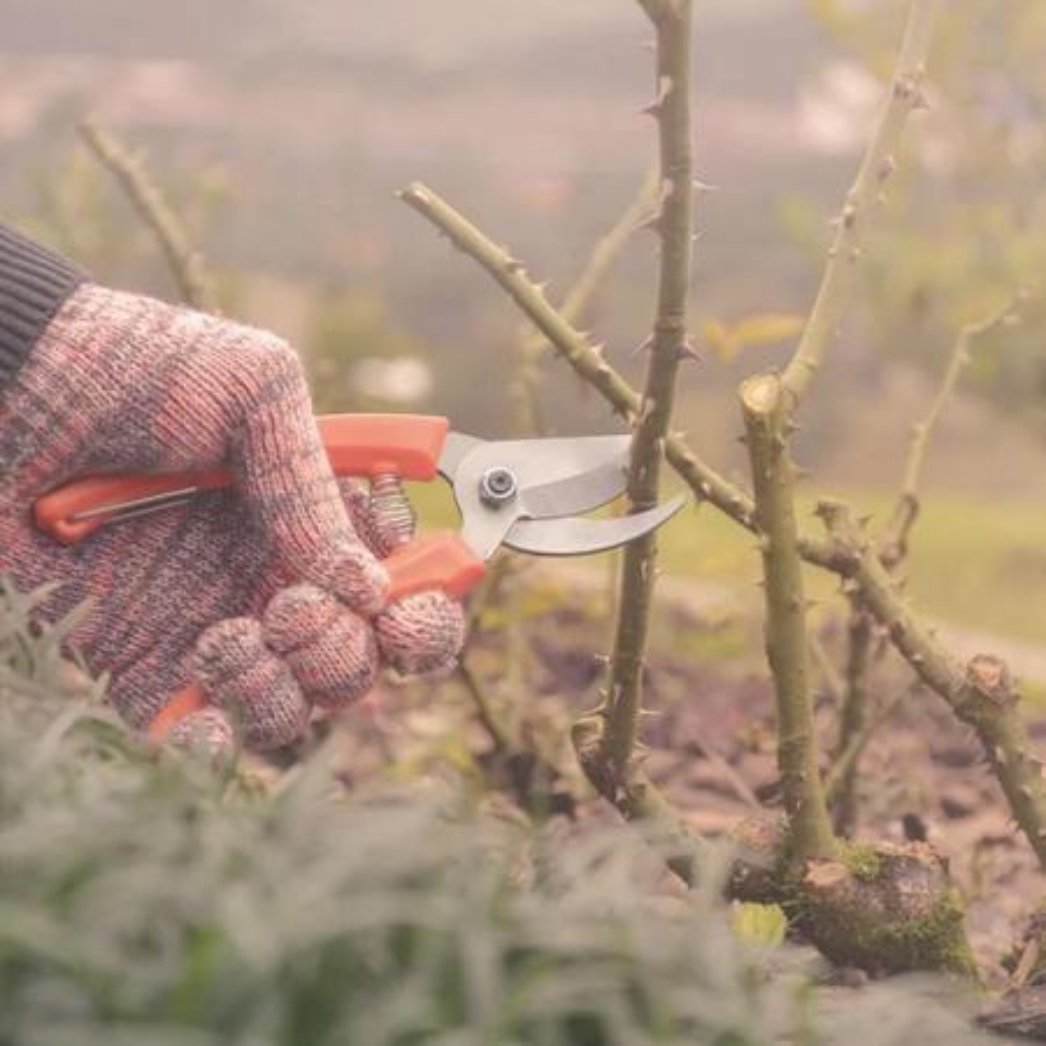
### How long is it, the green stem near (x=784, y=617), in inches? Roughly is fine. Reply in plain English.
In the real world, the longest dimension of the green stem near (x=784, y=617) is about 6 inches.

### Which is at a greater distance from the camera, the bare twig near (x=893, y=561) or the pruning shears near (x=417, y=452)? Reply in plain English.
Between the bare twig near (x=893, y=561) and the pruning shears near (x=417, y=452), the one lying at greater depth is the bare twig.

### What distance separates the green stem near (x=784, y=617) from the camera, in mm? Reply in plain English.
Seen from the camera, the green stem near (x=784, y=617) lies at a depth of 1004 millimetres.

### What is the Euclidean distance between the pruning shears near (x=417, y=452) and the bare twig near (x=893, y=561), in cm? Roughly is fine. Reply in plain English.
Taking depth into account, the pruning shears near (x=417, y=452) and the bare twig near (x=893, y=561) are 30 centimetres apart.

